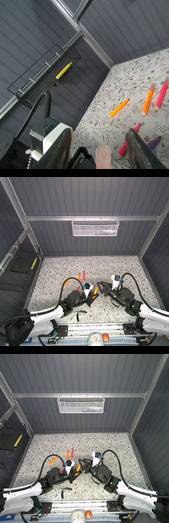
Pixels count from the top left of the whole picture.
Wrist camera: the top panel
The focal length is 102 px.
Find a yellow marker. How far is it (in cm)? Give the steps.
Location: (63, 70)
Opposite edges: (56, 78), (71, 61)
Span in pixels = sqrt((71 - 56)**2 + (78 - 61)**2) = 23 px
True span ~ 12.0 cm
Distance from the camera = focal length * true span / span in pixels = 102 * 12.0 / 23 = 53.2 cm
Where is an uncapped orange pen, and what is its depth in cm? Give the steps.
Location: (119, 108)
Opposite edges: (110, 116), (129, 98)
Span in pixels = sqrt((129 - 110)**2 + (116 - 98)**2) = 26 px
True span ~ 12.0 cm
Distance from the camera = focal length * true span / span in pixels = 102 * 12.0 / 26 = 47.1 cm
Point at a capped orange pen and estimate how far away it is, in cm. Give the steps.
Location: (147, 102)
Opposite edges: (144, 114), (154, 83)
Span in pixels = sqrt((154 - 144)**2 + (114 - 83)**2) = 33 px
True span ~ 13.2 cm
Distance from the camera = focal length * true span / span in pixels = 102 * 13.2 / 33 = 40.8 cm
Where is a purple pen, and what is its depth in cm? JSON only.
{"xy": [152, 144], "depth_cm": 28.8}
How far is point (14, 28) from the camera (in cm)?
58.9
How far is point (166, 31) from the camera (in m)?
0.522
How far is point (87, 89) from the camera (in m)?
0.791
